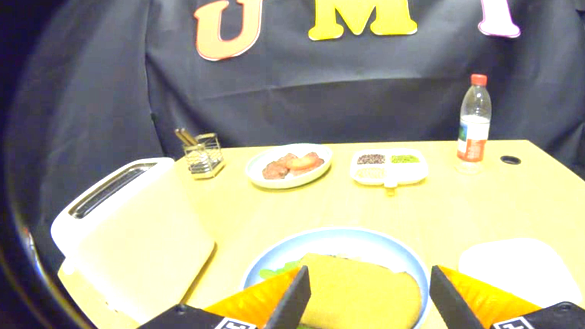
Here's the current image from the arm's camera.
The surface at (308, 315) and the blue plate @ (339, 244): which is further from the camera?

The blue plate @ (339, 244), I'd say.

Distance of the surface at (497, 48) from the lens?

Close to 53.1 cm.

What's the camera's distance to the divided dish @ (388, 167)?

About 50.5 cm from the camera.

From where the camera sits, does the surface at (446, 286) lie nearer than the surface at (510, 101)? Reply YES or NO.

YES

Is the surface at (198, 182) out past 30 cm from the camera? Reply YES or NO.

YES

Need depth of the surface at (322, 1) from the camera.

About 67.0 cm.

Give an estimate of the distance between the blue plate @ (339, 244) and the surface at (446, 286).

They're about 23.2 cm apart.

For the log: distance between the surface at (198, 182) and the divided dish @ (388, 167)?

Looks like 49.0 cm.

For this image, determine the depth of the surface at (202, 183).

Roughly 63.1 cm from the viewpoint.

